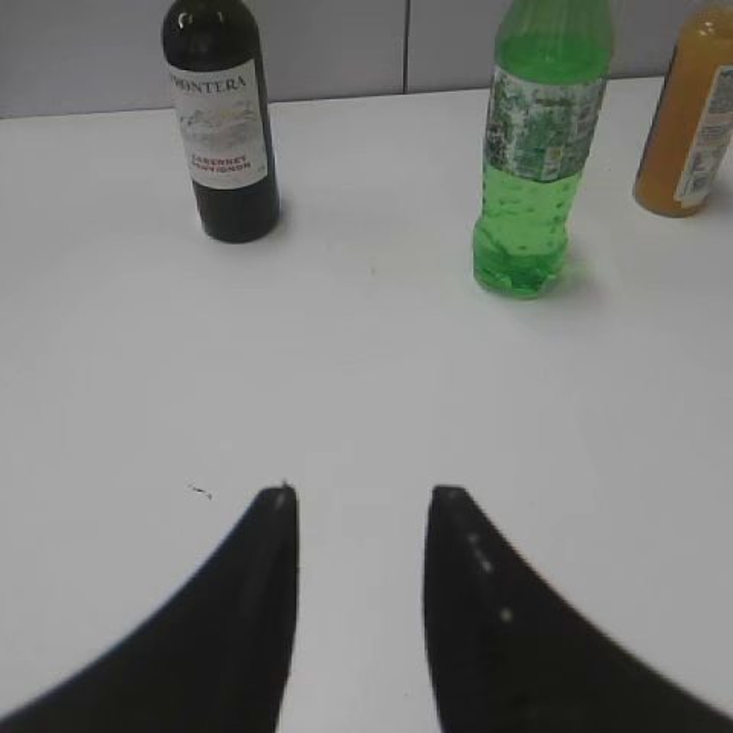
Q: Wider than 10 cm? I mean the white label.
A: No
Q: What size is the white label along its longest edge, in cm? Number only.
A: 8.0
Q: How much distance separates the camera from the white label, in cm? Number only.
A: 48.4
